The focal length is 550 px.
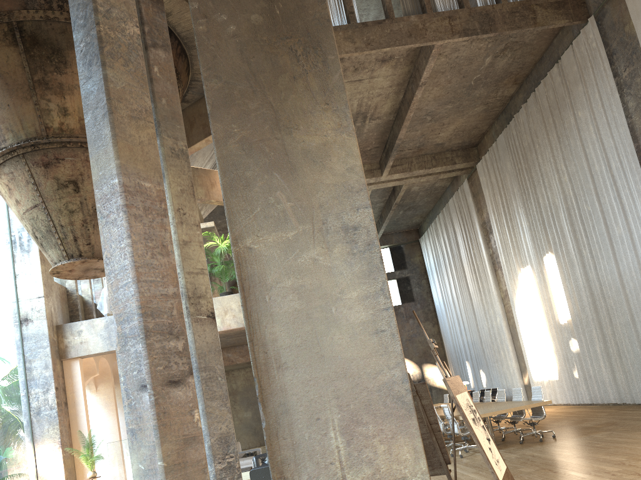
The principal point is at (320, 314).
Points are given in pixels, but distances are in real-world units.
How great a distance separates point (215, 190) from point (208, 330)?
615cm

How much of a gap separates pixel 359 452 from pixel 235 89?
291cm

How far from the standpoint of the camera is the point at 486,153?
18.7 m

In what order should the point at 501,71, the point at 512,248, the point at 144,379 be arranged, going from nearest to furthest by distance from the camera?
the point at 144,379, the point at 501,71, the point at 512,248

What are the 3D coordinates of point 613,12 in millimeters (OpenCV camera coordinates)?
(6239, -6437, 11703)

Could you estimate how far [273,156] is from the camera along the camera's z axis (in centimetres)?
420

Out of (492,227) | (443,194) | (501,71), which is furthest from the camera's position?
(443,194)

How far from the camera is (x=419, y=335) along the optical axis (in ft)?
92.3

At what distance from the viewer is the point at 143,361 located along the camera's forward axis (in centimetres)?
314

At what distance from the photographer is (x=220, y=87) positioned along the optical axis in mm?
4269

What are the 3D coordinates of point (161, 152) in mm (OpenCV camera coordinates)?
(-1536, -1565, 5303)

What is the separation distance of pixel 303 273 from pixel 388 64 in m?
11.4

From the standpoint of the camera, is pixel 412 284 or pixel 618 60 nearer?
pixel 618 60

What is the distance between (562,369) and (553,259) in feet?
10.7

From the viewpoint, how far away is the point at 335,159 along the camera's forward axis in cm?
422

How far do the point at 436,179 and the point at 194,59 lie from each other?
1461 centimetres

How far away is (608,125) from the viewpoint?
12.3 metres

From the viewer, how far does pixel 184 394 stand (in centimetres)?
326

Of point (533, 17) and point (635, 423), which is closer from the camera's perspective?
point (635, 423)

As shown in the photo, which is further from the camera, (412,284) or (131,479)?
(131,479)

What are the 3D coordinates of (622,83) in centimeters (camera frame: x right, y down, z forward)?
(650, -497, 1183)

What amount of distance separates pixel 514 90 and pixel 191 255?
564 inches

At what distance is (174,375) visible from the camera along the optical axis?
325 centimetres
